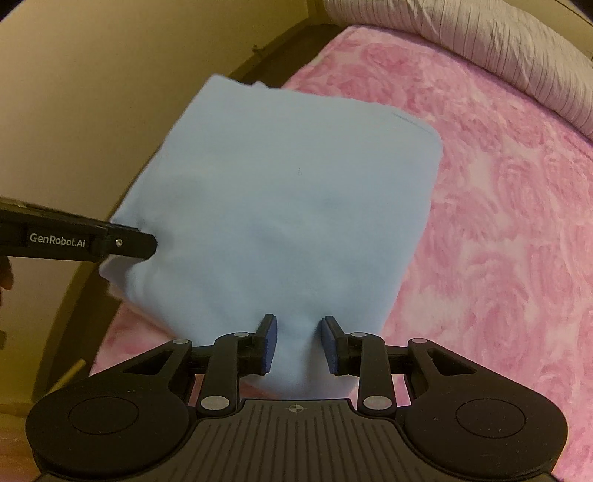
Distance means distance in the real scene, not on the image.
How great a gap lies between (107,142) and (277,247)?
0.974 metres

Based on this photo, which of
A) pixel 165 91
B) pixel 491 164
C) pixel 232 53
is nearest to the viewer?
pixel 491 164

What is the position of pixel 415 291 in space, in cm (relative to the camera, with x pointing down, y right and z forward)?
(3.1, 10.7, 23.7)

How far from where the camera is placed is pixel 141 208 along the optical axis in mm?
186

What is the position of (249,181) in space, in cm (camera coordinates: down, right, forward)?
(-5.0, -3.1, 17.4)

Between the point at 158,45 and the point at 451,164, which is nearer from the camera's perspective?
the point at 451,164

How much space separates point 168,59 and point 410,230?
3.675 ft

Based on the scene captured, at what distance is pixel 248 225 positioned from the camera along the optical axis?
16.7cm

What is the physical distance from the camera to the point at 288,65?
1.227 metres

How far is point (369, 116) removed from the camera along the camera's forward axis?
22.1 cm

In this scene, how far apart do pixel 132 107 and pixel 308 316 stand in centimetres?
104.6

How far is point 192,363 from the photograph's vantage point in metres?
0.082

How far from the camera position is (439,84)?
343 mm

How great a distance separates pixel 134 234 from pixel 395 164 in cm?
19.1

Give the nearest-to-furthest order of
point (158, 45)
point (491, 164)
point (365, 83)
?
point (491, 164) < point (365, 83) < point (158, 45)

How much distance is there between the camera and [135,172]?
935 mm

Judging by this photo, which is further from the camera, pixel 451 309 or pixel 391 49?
pixel 391 49

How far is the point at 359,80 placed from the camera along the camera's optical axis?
35.6 centimetres

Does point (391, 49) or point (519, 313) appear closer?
point (519, 313)

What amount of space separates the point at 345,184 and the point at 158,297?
0.479 feet

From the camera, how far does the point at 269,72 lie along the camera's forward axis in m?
1.219

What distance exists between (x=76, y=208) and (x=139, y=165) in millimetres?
320

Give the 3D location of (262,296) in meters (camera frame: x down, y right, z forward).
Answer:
(0.021, -0.019, 0.152)
